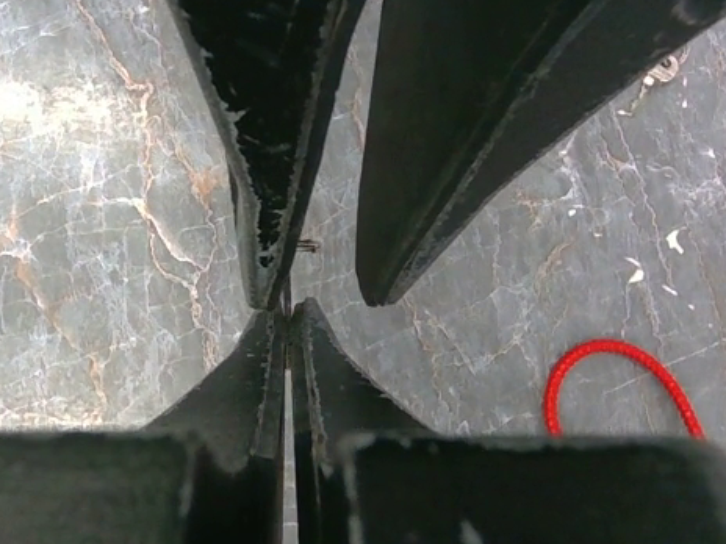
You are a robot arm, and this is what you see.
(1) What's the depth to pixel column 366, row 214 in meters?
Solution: 0.125m.
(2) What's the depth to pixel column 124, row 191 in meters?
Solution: 0.267m.
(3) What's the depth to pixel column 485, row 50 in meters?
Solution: 0.078m.
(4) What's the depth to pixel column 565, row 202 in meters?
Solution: 0.312m.
